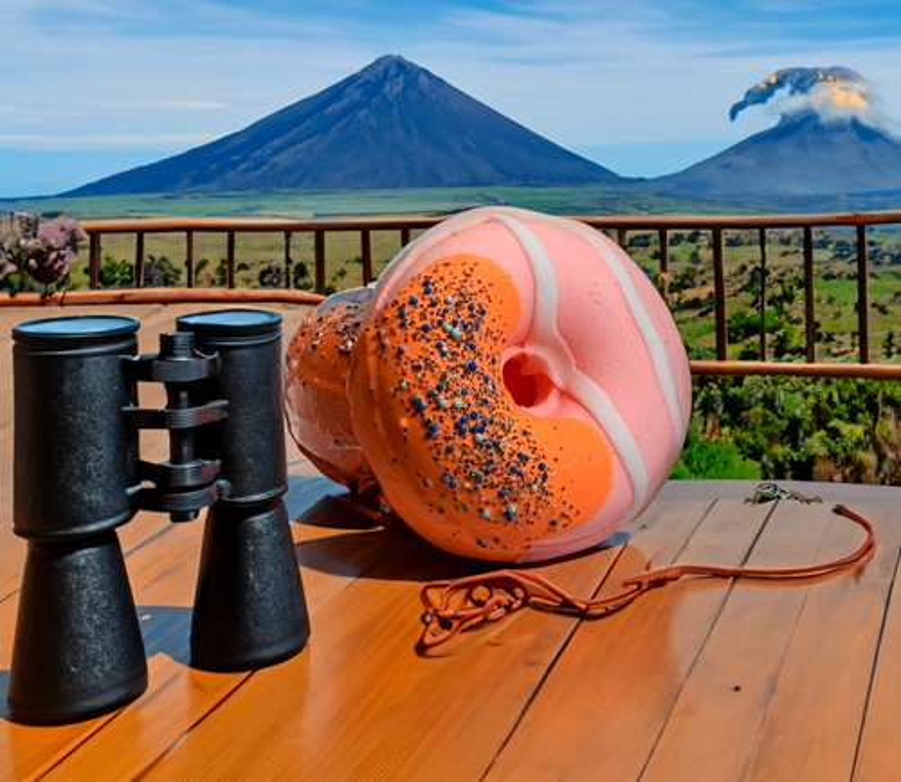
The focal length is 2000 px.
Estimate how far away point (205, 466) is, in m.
0.942
